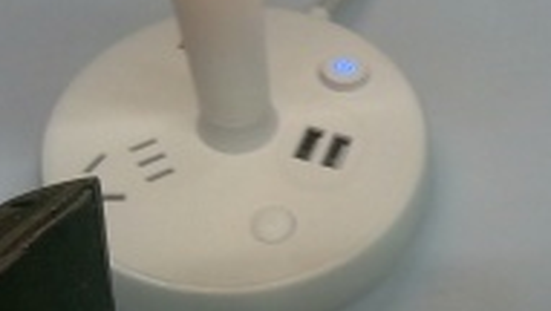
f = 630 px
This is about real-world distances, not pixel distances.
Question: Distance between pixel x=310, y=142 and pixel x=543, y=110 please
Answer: approx 10.4 cm

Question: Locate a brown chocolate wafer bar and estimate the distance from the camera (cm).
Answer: I can't see the brown chocolate wafer bar here.

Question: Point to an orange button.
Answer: I don't see an orange button.

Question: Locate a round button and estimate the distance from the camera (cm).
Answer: x=275, y=226, 17.3 cm

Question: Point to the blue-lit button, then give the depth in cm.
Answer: x=344, y=73, 20.5 cm

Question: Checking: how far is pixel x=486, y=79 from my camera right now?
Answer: Estimated at 24.5 cm.

